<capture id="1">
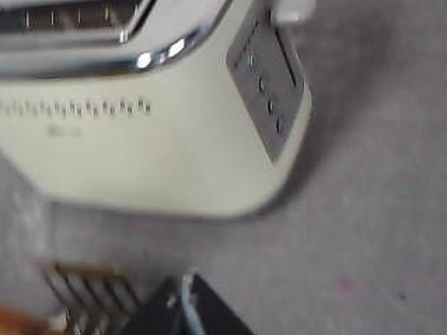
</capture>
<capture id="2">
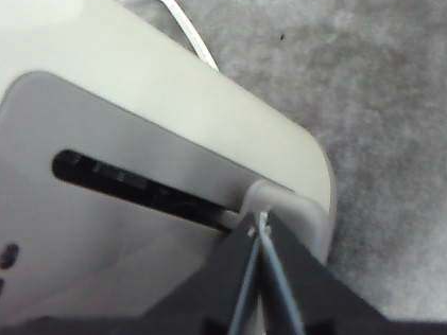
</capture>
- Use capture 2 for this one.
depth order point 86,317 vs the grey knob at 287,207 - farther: The grey knob at 287,207
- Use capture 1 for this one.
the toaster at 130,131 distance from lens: 41 cm
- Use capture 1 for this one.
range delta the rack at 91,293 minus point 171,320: 36 cm
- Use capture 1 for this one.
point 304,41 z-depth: 60 cm
